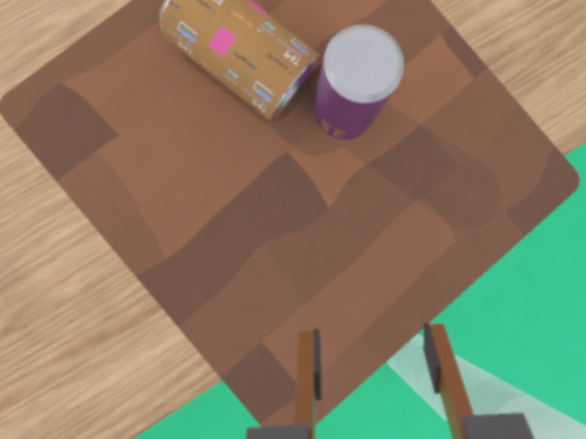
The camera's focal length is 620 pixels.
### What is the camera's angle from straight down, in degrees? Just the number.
4

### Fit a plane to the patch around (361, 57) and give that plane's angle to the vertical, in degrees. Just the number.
90

